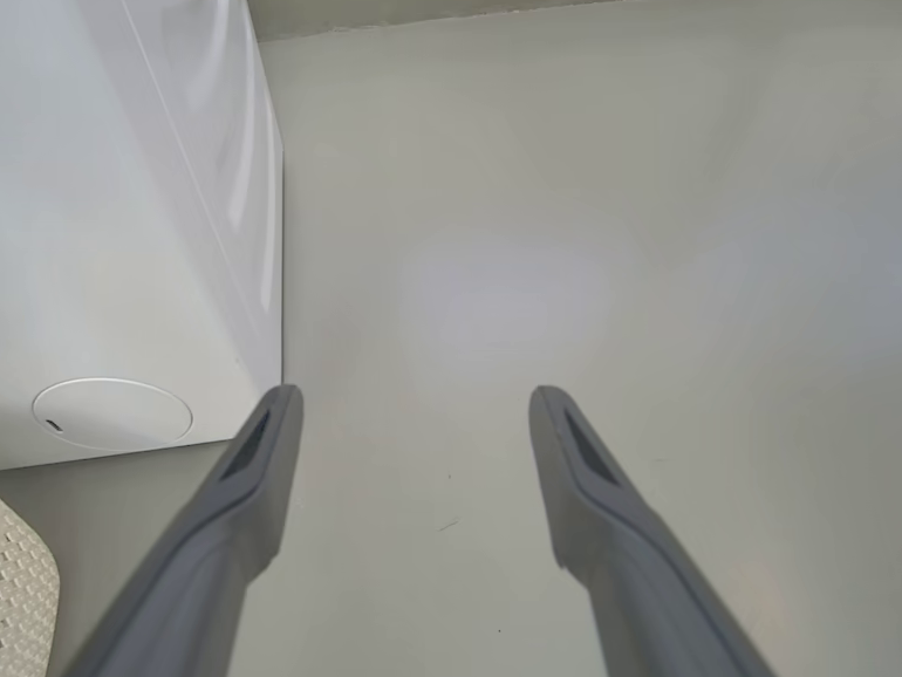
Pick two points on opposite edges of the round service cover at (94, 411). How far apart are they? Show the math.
Actual span ≈ 11.2 cm
Edge pixels: (32, 402), (189, 427)
Apparent span = √((189 − 32)² + (427 − 402)²) = 159 px
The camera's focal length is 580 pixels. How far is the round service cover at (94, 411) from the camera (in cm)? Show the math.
Distance = focal length × actual span / apparent span = 580 × 11.2 / 159 = 40.9 cm
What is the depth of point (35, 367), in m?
0.372
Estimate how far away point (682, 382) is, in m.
0.503
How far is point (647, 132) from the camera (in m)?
0.717
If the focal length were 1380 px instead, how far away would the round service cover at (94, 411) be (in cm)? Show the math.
Distance = focal length × actual span / apparent span = 1380 × 11.2 / 159 = 97.2 cm
